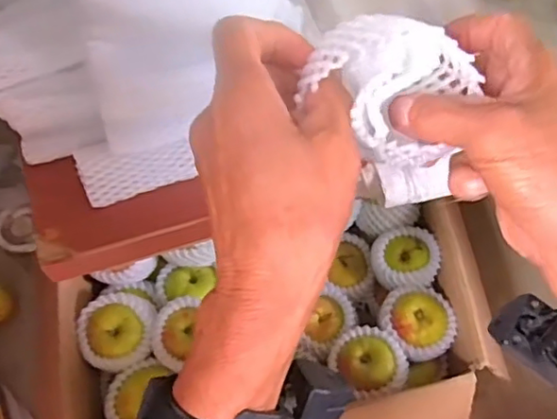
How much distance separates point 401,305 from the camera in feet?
2.080

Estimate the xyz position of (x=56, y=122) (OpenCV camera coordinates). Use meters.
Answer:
(-0.171, -0.065, 0.506)

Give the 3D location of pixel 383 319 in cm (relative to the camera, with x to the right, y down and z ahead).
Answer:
(11.6, 12.0, 63.6)

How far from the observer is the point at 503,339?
322mm

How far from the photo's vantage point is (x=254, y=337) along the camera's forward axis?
264 millimetres

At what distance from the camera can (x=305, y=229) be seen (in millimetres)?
271

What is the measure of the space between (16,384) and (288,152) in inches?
28.14

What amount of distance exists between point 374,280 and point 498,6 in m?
0.316

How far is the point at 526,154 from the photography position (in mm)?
266

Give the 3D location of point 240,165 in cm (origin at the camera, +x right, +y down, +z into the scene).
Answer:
(-1.5, -1.8, 27.4)

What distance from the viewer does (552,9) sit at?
0.560m

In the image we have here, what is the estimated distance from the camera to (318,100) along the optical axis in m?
0.301

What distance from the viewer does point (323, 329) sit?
655 millimetres

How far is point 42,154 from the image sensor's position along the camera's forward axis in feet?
1.677
